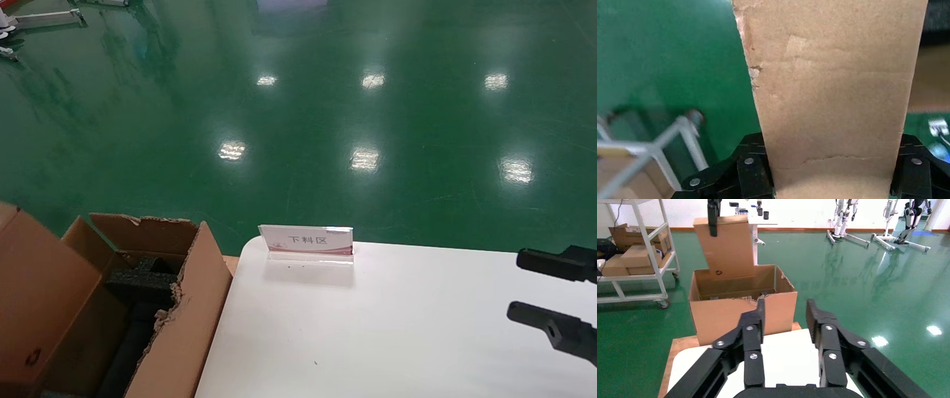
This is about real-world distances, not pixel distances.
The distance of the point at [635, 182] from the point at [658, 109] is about 2.0 feet.
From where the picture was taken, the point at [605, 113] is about 6.2 feet away.
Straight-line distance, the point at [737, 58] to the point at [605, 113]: 3.5 feet.
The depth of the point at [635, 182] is 3.9 feet.
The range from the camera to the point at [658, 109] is 5.6 feet.
